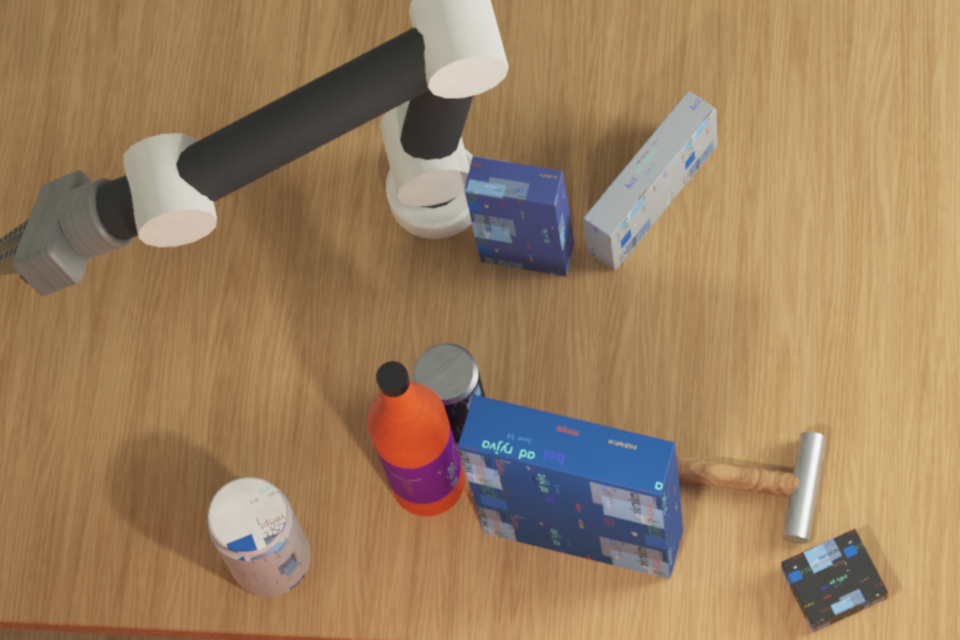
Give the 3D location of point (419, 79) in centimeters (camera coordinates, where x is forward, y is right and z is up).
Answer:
(271.5, -5.8, 22.9)

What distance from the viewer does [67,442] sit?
9.724 ft

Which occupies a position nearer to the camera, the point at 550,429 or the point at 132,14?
the point at 550,429

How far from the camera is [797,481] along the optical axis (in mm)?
2846

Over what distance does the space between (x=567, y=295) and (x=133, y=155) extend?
19.24 inches

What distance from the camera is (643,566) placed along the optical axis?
2.830 meters

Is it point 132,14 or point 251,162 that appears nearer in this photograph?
point 251,162

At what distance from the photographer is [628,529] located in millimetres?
2729

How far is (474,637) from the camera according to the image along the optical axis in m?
2.844

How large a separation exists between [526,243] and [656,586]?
14.79 inches

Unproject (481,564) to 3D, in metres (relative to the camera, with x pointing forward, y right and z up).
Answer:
(2.872, 0.002, -0.247)

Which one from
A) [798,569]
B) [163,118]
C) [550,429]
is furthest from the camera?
[163,118]

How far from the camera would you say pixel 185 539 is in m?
2.911

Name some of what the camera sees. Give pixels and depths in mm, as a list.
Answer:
- bottle (415, 443): 2714 mm

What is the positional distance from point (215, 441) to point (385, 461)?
10.11 inches

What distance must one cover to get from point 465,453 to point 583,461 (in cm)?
11.3

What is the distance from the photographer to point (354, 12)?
3.123 metres

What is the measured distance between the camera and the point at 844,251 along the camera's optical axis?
2962mm
